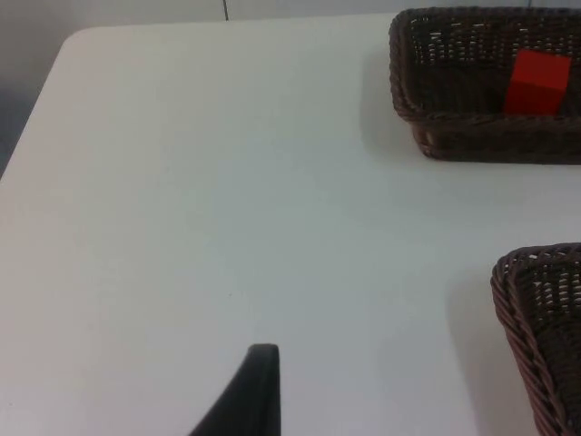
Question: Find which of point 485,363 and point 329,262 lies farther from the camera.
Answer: point 329,262

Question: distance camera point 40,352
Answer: 44.2 centimetres

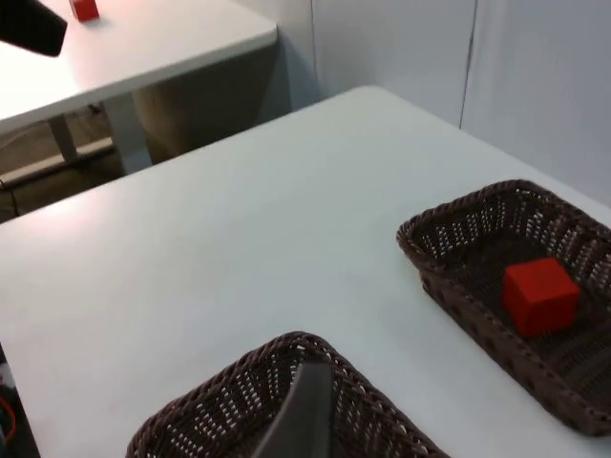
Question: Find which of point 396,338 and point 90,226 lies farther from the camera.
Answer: point 90,226

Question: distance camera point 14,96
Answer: 111.0 centimetres

